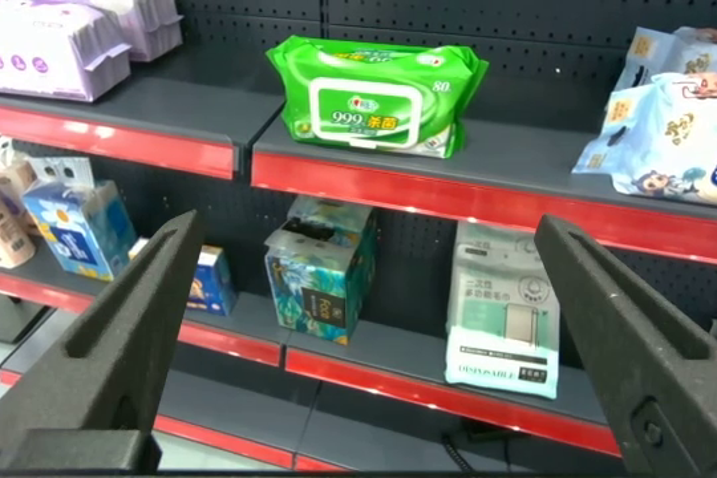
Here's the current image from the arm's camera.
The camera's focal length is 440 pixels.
Suppose the image is cut in two down the middle and only the left piece is saved. Is the teal box @ column 81, row 218 in the saved piece?

yes

If the teal box @ column 81, row 218 is the target, which direction of camera turn would correct the aim, left or right?

left

